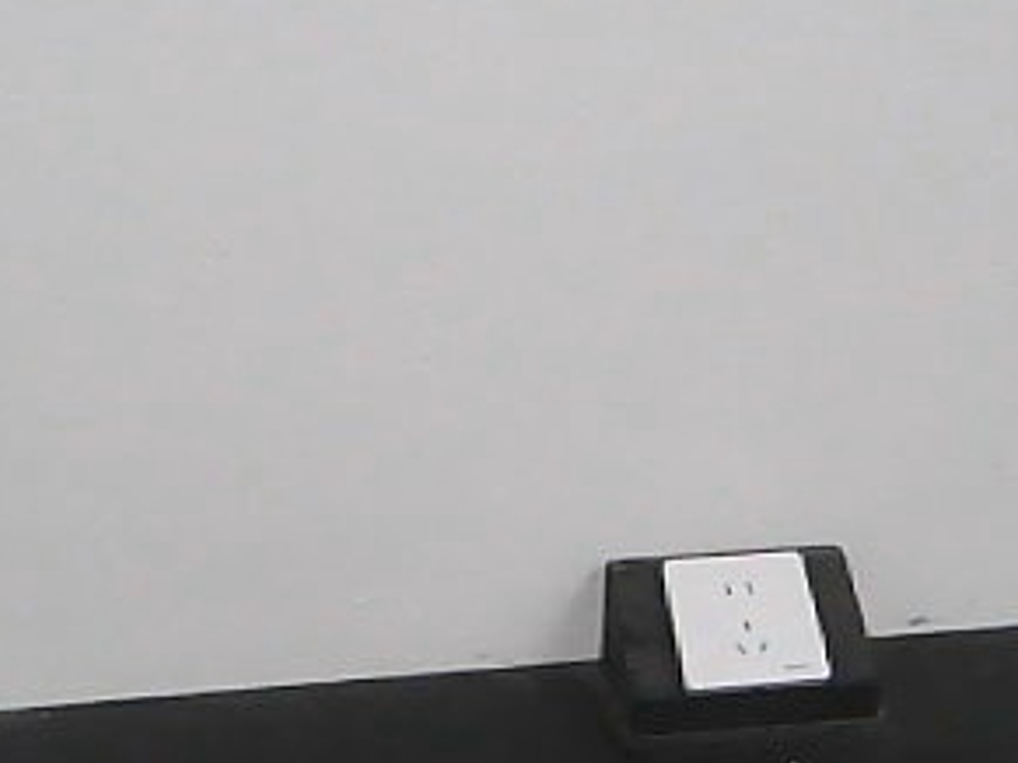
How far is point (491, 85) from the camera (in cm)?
89.9
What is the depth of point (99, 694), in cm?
100.5
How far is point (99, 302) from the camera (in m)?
0.913
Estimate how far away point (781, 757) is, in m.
0.960
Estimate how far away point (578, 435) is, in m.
0.997
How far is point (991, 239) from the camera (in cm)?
98.1
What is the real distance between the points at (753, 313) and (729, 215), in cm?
6.0
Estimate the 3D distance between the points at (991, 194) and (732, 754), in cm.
34.8
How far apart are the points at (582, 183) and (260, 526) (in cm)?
26.5
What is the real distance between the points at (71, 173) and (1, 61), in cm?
6.3
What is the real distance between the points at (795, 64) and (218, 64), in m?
0.305
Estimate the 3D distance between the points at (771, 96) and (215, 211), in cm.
30.4
